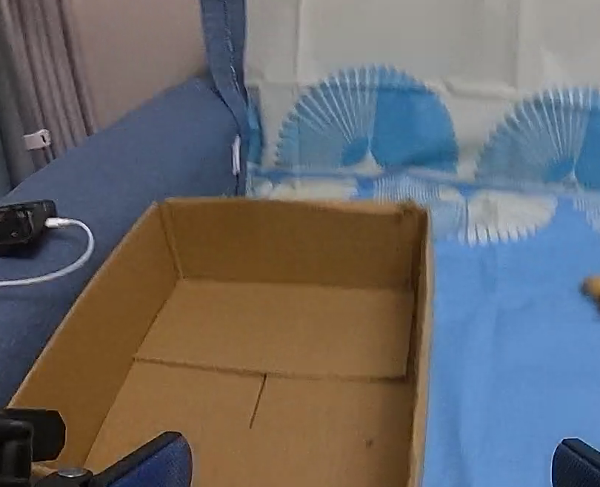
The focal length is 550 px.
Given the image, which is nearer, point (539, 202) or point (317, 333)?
point (317, 333)

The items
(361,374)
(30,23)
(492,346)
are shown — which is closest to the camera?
(361,374)

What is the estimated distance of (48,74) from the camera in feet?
3.398

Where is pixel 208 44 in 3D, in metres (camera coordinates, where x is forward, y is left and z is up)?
(0.822, 0.147, 0.310)

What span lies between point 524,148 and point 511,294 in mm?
255

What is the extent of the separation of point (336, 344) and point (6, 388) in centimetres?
30.3

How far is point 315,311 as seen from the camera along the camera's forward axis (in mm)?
561

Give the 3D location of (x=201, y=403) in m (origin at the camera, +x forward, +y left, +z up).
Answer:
(0.472, 0.089, -0.139)

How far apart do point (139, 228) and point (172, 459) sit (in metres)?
0.445

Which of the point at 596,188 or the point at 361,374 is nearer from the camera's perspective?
the point at 361,374

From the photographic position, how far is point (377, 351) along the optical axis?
501mm

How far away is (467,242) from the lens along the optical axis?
67.7 cm

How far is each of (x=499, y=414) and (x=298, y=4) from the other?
62.2cm

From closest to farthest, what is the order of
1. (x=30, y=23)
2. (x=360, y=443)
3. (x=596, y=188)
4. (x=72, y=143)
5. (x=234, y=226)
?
(x=360, y=443)
(x=234, y=226)
(x=596, y=188)
(x=30, y=23)
(x=72, y=143)

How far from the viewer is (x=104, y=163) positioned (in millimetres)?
633

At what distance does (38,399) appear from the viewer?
37.5cm

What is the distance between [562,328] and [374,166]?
386 millimetres

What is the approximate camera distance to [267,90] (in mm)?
818

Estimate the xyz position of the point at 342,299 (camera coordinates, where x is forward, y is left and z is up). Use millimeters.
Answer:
(572, -44, -58)

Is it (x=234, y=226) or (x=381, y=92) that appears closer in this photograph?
(x=234, y=226)

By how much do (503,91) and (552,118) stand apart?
7.8 cm

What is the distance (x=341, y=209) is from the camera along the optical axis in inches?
21.22

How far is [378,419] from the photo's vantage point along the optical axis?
43.5 cm
